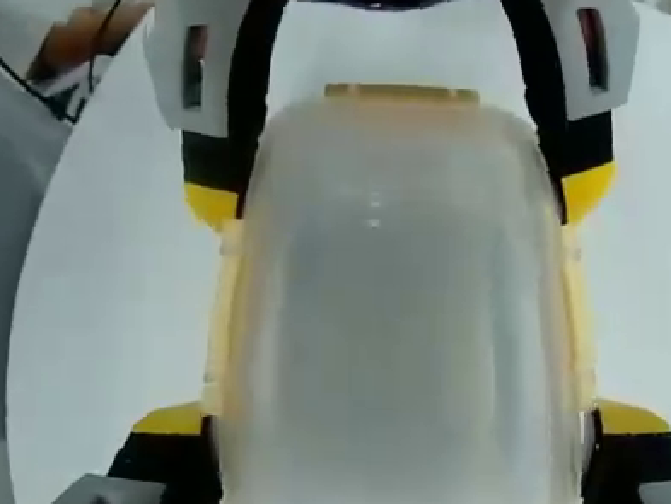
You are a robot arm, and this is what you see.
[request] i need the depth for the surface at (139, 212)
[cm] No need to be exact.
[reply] 21cm
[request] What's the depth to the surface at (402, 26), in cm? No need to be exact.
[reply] 26cm
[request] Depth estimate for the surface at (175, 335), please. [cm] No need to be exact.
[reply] 18cm
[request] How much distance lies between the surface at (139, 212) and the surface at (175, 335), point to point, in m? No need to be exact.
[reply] 0.09m
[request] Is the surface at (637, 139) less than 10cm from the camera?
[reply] No
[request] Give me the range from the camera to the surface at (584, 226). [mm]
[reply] 179mm
